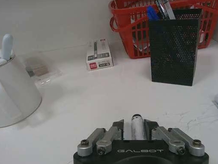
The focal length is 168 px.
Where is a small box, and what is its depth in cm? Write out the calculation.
Position in the image: (99, 54)
Edge pixels: (86, 56), (110, 52)
Apparent size = sqrt((110 - 86)^2 + (56 - 52)^2) = 24 px
Actual size: about 5.8 cm
Distance = focal length * actual size / apparent size = 168 * 5.8 / 24 = 40.6 cm
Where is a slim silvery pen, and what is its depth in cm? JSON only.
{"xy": [136, 126], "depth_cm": 20.6}
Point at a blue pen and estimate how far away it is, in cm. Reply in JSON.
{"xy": [152, 12], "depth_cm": 24.4}
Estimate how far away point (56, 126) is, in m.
0.245
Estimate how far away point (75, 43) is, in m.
0.525
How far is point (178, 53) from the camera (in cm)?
26.0
